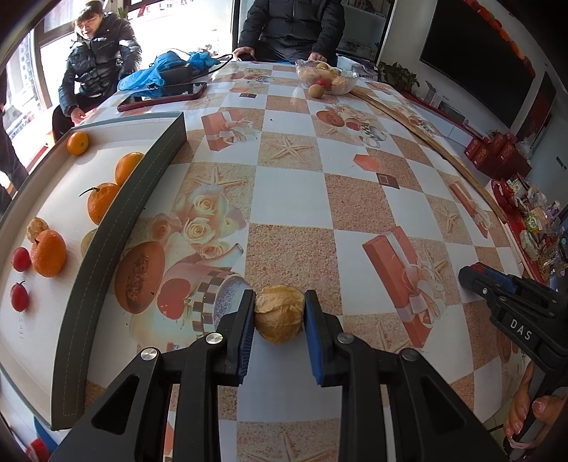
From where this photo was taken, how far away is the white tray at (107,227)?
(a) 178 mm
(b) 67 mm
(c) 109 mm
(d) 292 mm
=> c
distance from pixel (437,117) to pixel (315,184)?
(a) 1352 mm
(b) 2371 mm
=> b
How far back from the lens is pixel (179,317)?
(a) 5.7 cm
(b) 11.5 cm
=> b
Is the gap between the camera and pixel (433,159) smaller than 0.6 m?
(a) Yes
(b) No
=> a
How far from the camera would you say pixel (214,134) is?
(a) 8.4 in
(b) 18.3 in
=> a
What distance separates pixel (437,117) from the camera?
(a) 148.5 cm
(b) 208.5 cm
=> a
